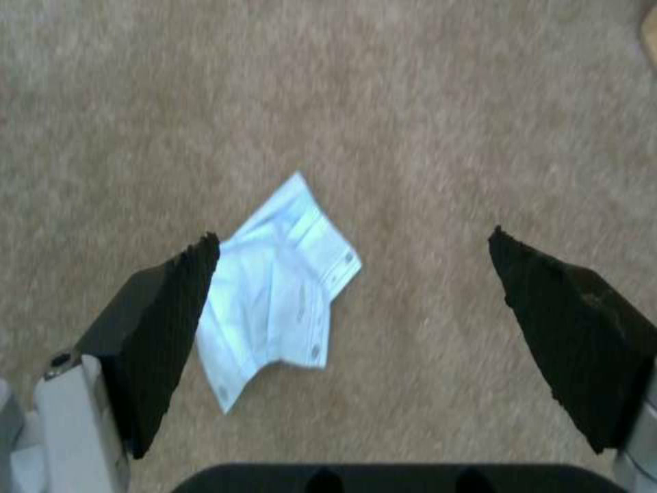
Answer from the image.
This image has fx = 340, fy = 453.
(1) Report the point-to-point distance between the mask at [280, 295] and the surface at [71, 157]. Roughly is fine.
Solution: 8 inches
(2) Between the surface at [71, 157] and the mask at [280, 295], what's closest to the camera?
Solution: the mask at [280, 295]
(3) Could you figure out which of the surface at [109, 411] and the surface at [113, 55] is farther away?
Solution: the surface at [113, 55]
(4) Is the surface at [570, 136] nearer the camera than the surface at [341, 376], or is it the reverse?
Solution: the surface at [341, 376]
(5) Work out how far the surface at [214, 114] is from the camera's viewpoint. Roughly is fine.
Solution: 12 inches
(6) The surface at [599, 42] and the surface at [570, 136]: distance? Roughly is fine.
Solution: 4 inches
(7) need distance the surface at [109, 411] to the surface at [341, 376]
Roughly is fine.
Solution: 7 inches
